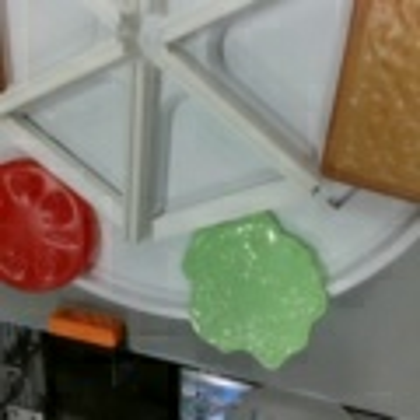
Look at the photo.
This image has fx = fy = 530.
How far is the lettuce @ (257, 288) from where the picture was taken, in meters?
approx. 0.246 meters
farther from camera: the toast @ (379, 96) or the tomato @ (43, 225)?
the tomato
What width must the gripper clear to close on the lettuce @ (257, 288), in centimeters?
approx. 6.9 centimeters
